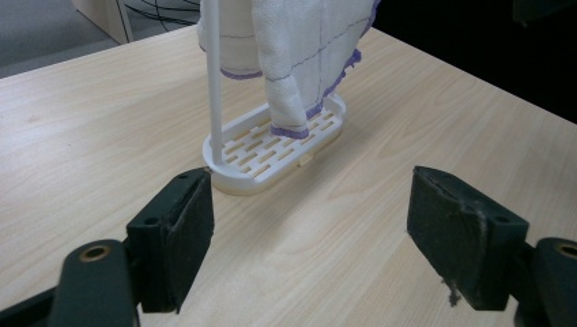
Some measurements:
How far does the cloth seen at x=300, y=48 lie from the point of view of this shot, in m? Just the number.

0.173

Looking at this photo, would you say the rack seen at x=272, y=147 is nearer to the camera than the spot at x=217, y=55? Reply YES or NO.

NO

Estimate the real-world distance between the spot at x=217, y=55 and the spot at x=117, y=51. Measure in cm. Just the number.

28.4

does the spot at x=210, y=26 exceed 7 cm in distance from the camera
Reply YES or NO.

YES

